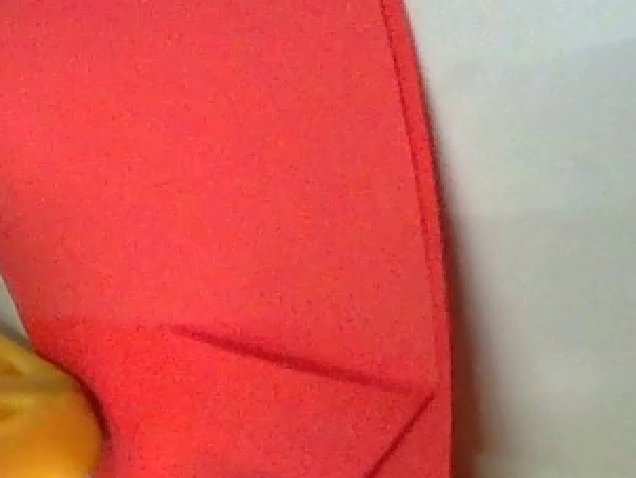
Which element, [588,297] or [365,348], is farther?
[365,348]

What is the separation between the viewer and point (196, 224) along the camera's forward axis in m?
0.107

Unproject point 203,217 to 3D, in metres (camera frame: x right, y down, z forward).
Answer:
(-0.015, -0.003, 0.106)

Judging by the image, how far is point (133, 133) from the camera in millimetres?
107

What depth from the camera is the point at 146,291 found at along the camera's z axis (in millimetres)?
121

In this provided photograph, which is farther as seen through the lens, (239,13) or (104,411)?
(104,411)

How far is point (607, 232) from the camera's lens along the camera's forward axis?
72 millimetres

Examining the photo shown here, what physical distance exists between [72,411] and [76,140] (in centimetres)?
5.1

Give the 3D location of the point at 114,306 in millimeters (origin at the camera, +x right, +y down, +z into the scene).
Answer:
(-32, 11, 129)

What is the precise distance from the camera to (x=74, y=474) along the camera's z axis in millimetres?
141

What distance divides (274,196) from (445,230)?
2.2 centimetres

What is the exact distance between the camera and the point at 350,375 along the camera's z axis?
0.099m

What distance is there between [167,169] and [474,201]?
4.4cm

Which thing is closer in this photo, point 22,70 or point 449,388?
point 449,388

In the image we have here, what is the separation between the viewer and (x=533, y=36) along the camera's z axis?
0.226ft

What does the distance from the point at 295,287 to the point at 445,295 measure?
21 millimetres

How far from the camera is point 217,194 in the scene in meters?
0.102

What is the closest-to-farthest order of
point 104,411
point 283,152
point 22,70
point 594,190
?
1. point 594,190
2. point 283,152
3. point 22,70
4. point 104,411

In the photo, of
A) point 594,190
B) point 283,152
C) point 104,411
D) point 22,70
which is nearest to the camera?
point 594,190

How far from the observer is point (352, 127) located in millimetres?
84

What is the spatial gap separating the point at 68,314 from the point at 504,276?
0.085 metres

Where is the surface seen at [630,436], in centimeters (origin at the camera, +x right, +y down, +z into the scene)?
(2.8, 1.8, 7.9)
